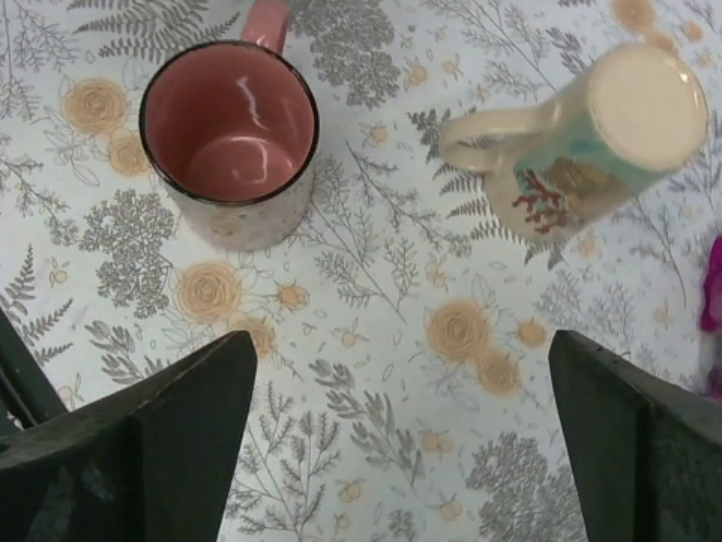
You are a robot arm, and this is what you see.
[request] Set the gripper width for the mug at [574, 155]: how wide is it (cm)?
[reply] 8.0
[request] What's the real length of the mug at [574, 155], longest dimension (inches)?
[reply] 6.1
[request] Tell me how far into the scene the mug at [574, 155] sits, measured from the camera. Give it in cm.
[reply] 33.0
